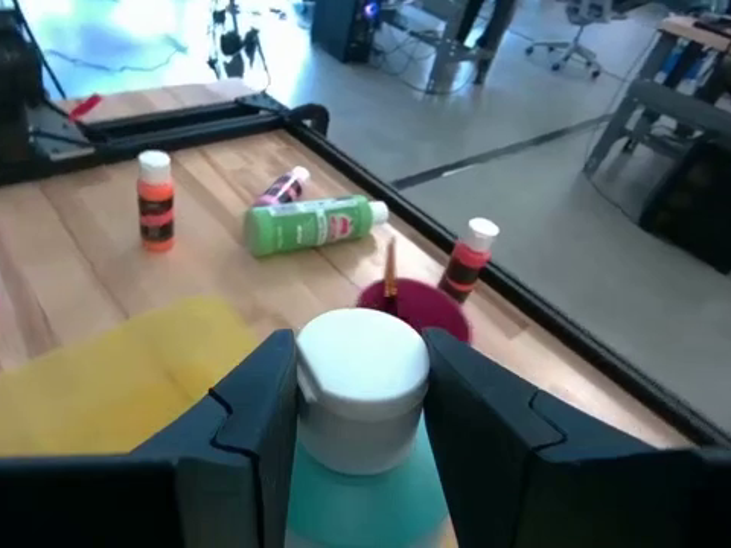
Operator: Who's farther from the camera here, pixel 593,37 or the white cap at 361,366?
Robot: pixel 593,37
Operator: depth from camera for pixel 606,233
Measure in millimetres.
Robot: 2496
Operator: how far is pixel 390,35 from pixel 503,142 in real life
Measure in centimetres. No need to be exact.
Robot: 121
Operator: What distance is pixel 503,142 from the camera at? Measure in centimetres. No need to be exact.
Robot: 301
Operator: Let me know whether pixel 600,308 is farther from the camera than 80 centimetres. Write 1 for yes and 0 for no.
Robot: 1
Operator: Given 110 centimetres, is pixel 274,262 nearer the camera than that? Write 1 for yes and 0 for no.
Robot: 1
